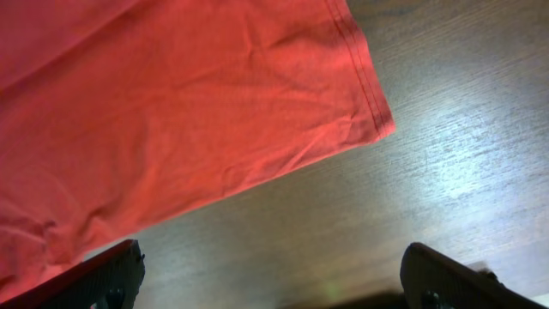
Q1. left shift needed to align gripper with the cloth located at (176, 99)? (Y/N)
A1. Y

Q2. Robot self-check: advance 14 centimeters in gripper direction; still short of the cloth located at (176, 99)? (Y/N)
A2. Y

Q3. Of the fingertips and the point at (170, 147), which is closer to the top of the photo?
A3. The point at (170, 147) is closer to the top edge than the fingertips.

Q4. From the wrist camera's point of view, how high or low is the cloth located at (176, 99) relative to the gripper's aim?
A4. You need 0.8 centimeters up.

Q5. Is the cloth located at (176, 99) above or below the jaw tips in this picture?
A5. The cloth located at (176, 99) appears above the jaw tips in the picture.

